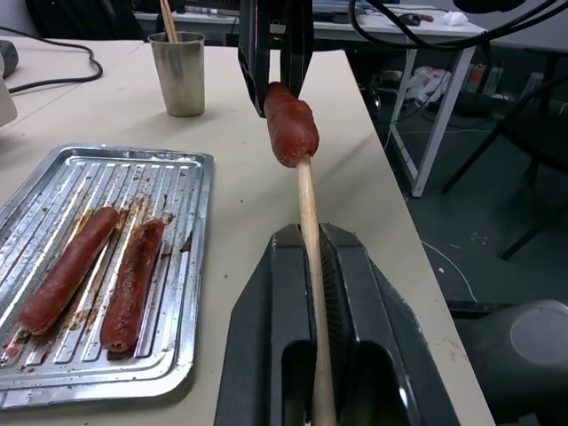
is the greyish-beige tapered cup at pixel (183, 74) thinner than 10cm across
Yes

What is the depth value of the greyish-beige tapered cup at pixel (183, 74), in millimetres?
391mm

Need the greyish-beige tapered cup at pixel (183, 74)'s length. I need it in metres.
0.08m

